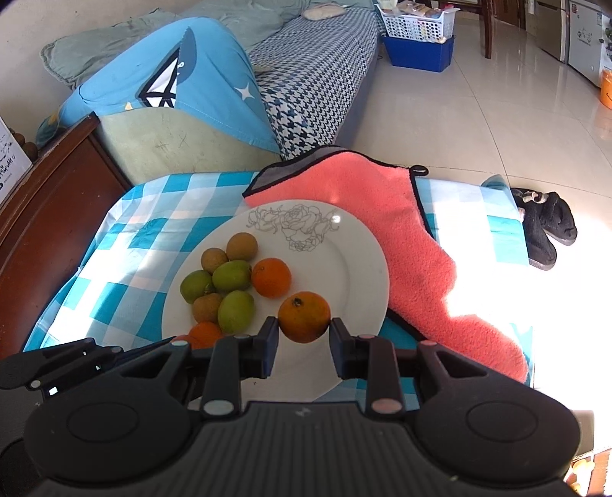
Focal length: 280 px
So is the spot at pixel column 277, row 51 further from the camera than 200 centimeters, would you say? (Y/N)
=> N
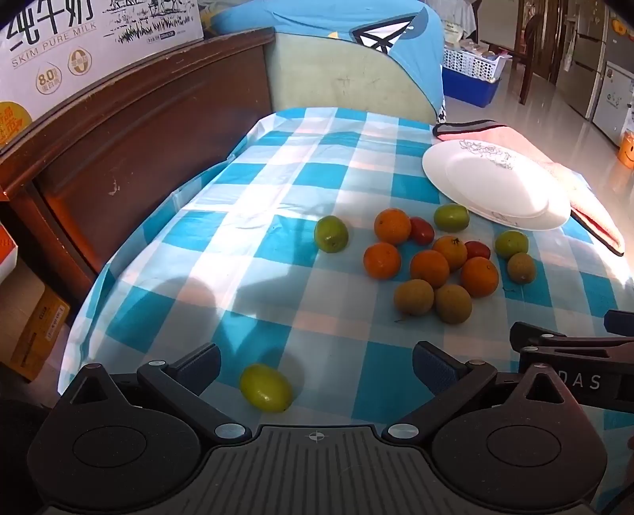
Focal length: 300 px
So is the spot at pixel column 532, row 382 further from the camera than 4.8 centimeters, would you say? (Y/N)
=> Y
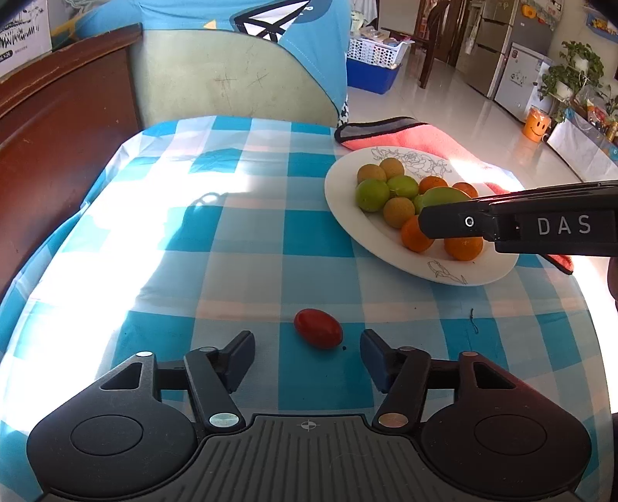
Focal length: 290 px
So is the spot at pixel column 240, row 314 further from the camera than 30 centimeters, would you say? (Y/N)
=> N
